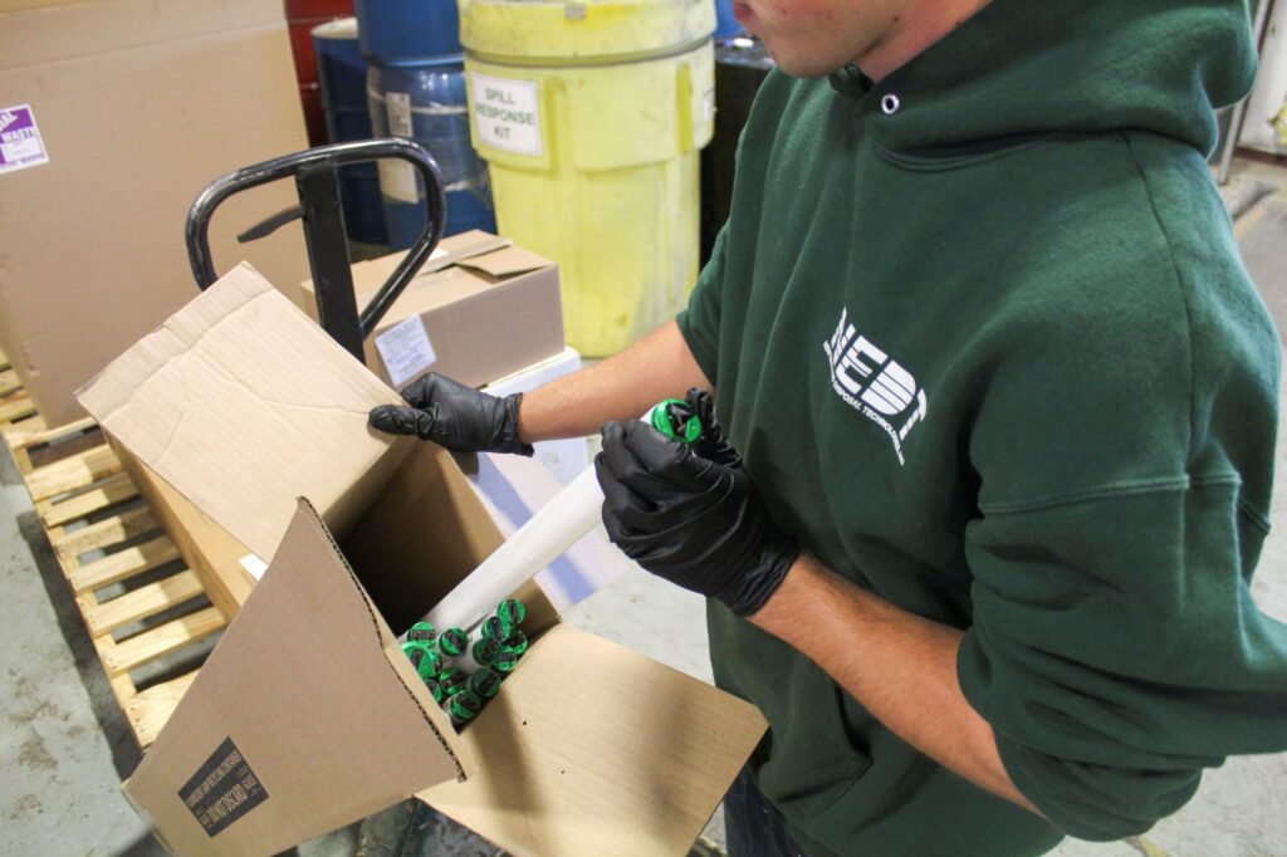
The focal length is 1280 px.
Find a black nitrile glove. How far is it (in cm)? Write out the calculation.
Pixel: (690, 518)
Endpoints: (605, 445), (774, 589)
Span in the image = sqrt((774 - 605)**2 + (589 - 445)**2) = 222 px
Real span ~ 19.1 cm
Distance = focal length * real span / span in the image = 1280 * 19.1 / 222 = 110.1 cm
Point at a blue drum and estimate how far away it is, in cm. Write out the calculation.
Pixel: (350, 126)
Endpoints: (333, 20), (370, 243)
Span in the image = sqrt((370 - 333)**2 + (243 - 20)**2) = 226 px
Real span ~ 57.3 cm
Distance = focal length * real span / span in the image = 1280 * 57.3 / 226 = 324.5 cm
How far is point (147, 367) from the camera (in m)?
1.20
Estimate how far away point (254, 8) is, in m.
2.32
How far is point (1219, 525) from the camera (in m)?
0.86
